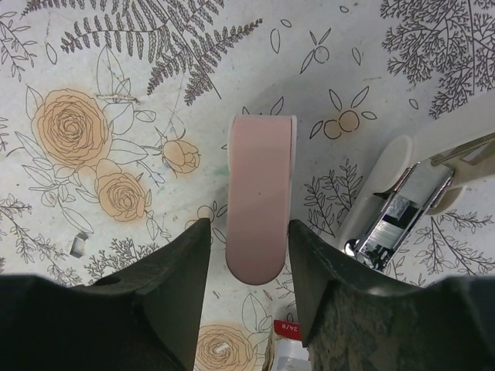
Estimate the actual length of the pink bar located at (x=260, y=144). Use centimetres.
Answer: 6.4
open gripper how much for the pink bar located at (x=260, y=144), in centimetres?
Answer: 2.3
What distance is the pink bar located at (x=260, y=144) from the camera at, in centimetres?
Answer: 11.2
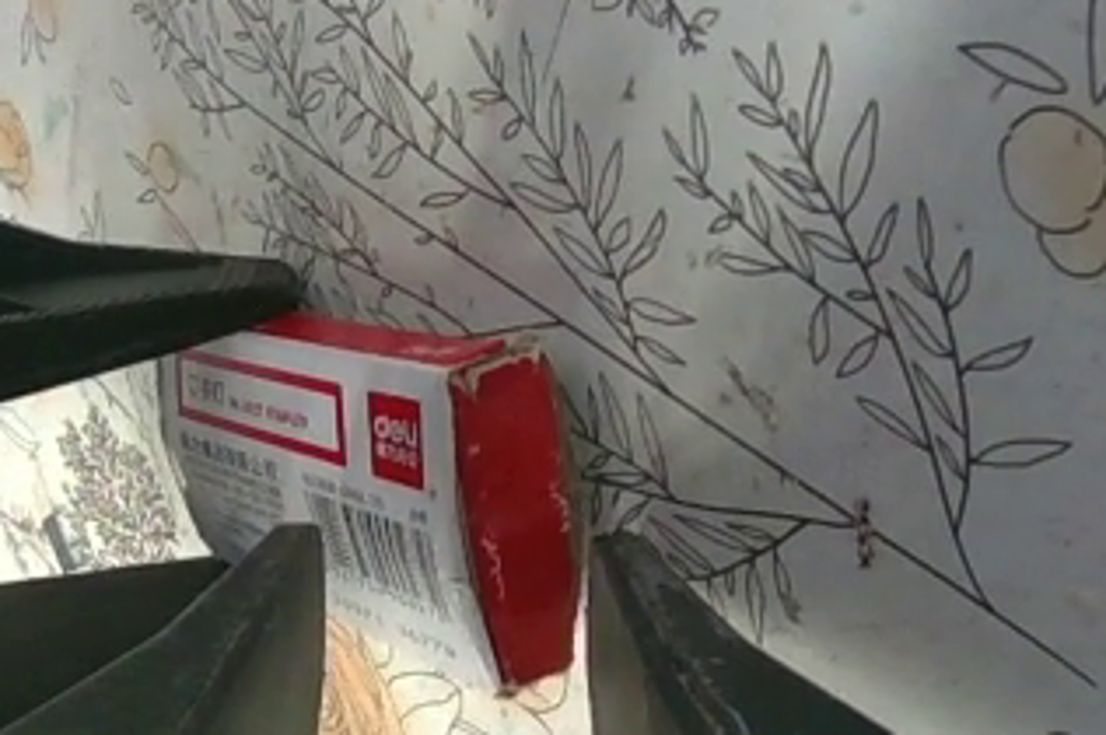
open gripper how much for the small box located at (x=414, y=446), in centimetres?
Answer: 3.7
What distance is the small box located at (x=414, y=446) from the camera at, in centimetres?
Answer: 15.1
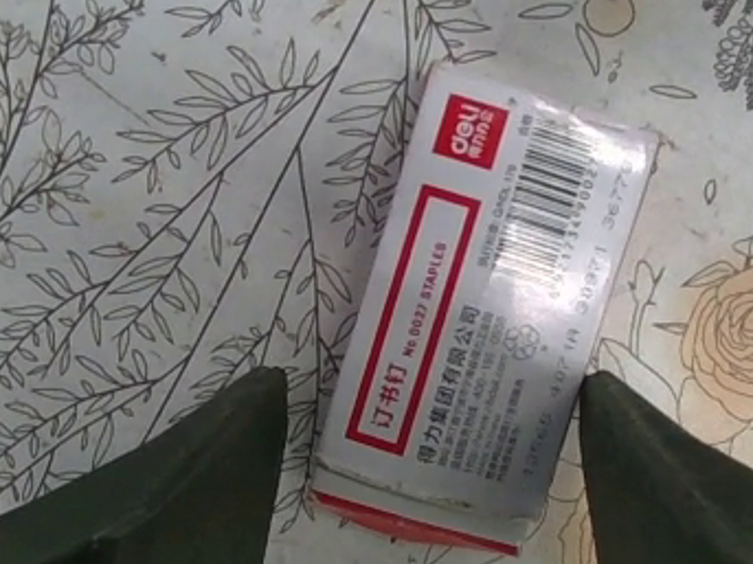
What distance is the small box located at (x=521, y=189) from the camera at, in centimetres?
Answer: 13.5
